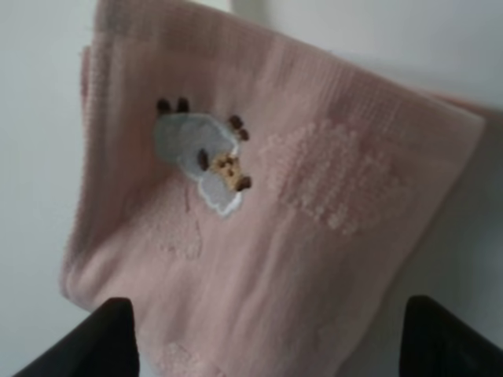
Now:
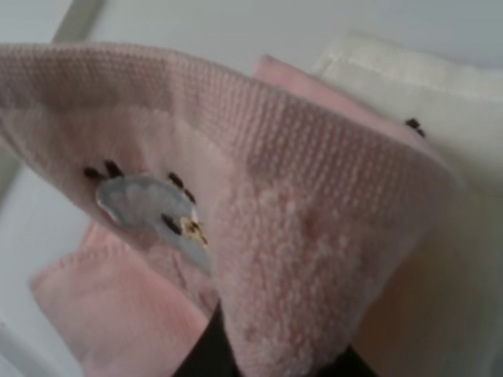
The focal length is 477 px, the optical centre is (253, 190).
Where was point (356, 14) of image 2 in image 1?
out of view
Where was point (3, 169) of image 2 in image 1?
out of view
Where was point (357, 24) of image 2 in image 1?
out of view
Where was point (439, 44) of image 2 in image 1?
out of view
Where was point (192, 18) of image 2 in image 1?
out of view
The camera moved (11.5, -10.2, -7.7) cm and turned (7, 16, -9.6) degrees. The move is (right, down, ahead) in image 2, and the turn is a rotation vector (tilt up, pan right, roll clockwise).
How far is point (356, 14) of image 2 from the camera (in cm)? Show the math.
In image 1: out of view, so can't triangulate
Depth ~ 22.4 cm
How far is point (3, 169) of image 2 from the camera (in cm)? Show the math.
In image 1: out of view, so can't triangulate
Depth ~ 27.9 cm
